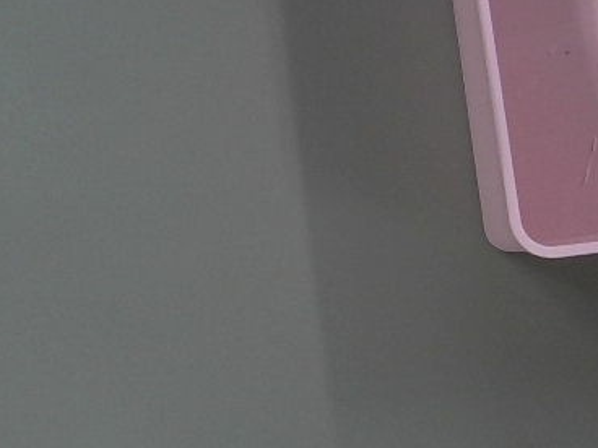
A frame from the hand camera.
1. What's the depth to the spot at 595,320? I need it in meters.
The depth is 0.374 meters.
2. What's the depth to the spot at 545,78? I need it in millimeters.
393 millimeters or so.
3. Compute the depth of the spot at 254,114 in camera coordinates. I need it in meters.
I'd estimate 0.390 meters.
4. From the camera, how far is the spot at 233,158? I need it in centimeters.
Estimated at 38.8 centimeters.
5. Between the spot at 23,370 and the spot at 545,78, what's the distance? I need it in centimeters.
They're about 30.6 centimeters apart.
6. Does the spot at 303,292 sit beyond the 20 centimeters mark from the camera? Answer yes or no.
Yes
